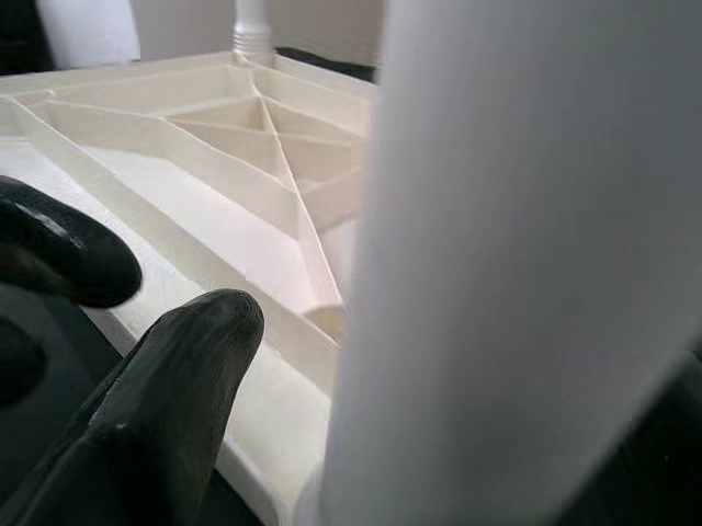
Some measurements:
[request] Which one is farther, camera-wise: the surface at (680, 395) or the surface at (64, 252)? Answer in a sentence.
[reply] Measured from the camera, the farther of the surface at (680, 395) and the surface at (64, 252) is the surface at (64, 252).
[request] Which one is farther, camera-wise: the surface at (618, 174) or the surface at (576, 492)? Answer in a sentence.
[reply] Measured from the camera, the farther of the surface at (618, 174) and the surface at (576, 492) is the surface at (576, 492).
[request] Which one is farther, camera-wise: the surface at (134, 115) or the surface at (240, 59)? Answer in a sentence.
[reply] Measured from the camera, the farther of the surface at (134, 115) and the surface at (240, 59) is the surface at (240, 59).
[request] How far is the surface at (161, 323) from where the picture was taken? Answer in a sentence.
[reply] The depth of the surface at (161, 323) is 7.3 centimetres.
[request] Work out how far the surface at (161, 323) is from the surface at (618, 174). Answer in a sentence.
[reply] Going straight from the surface at (161, 323) to the surface at (618, 174) covers 6.7 centimetres.
